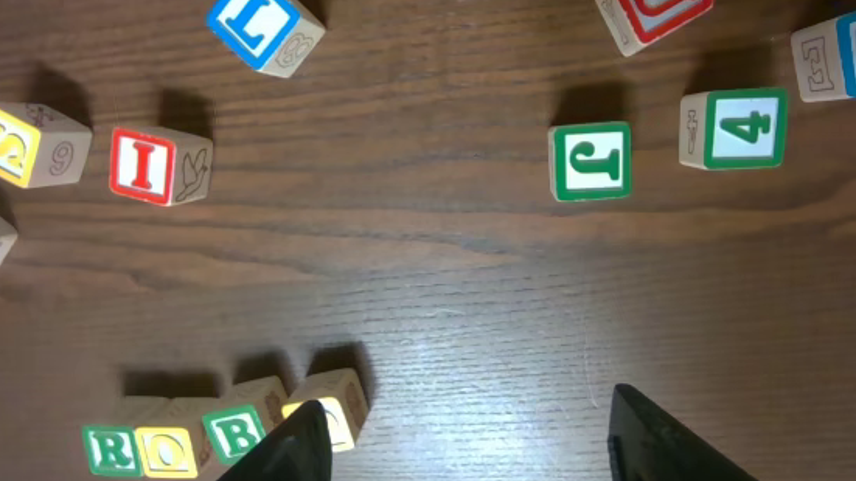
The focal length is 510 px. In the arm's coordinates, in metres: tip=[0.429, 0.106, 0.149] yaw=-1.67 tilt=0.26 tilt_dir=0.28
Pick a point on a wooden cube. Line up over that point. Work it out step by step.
Wooden cube: at (331, 387)
Going straight down, the gripper lands at: (489, 266)
Error right in the image ≈ -0.076 m
Error up in the image ≈ -0.060 m
Image right, in the arm's axes = (cos(yaw), sin(yaw)) = (cos(-1.67), sin(-1.67)) = (-0.099, -0.995)
Image up, in the arm's axes = (-sin(yaw), cos(yaw)) = (0.995, -0.099)
Move = error right · image right + error up · image up = -0.076 · (-0.099, -0.995) + (-0.060) · (0.995, -0.099) = (-0.052, 0.082) m
Target = tip + move = (0.429, 0.106) + (-0.052, 0.082) = (0.377, 0.188) m
Distance to move = √((-0.052)² + 0.082²) = 0.097 m
Lined up before the move (within 0.02 m)? 0.097 ≥ 0.02, so no
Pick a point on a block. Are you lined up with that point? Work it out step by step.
Block: at (31, 145)
Going straight down, the gripper lands at: (489, 266)
Error right in the image ≈ -0.205 m
Error up in the image ≈ 0.057 m
Image right, in the arm's axes = (cos(yaw), sin(yaw)) = (cos(-1.67), sin(-1.67)) = (-0.099, -0.995)
Image up, in the arm's axes = (-sin(yaw), cos(yaw)) = (0.995, -0.099)
Move = error right · image right + error up · image up = -0.205 · (-0.099, -0.995) + 0.057 · (0.995, -0.099) = (0.077, 0.198) m
Target = tip + move = (0.429, 0.106) + (0.077, 0.198) = (0.506, 0.304) m
Distance to move = √(0.077² + 0.198²) = 0.212 m
Lined up (within 0.02 m)? 0.212 ≥ 0.02, so no
